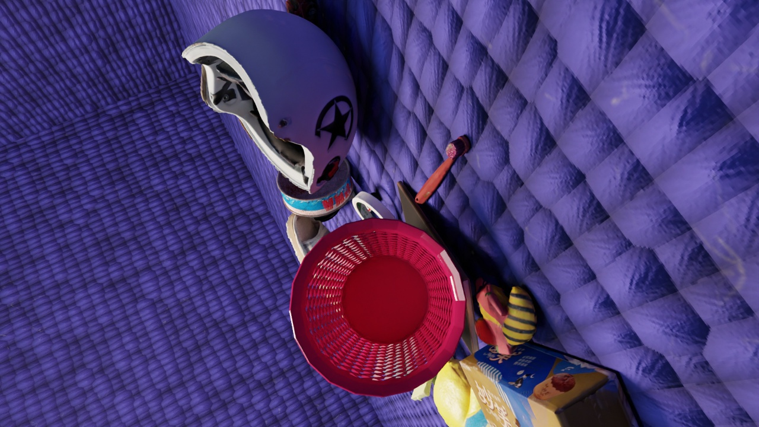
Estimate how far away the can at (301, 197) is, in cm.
96.1
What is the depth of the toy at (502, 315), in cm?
57.9
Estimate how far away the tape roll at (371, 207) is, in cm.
86.7
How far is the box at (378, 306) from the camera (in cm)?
89.5
